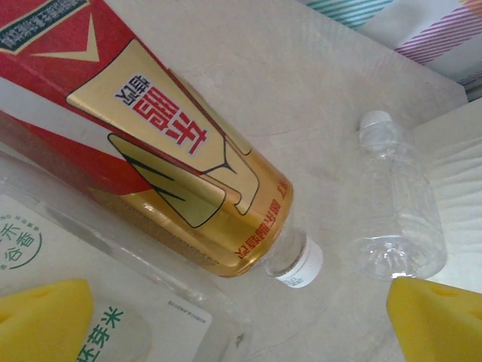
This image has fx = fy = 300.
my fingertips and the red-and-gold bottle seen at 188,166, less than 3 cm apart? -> No
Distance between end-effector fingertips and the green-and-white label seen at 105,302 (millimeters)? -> 46 mm
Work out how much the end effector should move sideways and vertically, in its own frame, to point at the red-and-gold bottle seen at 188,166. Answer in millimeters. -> Left 19 mm, up 27 mm
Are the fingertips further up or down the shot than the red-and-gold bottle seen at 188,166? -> Down
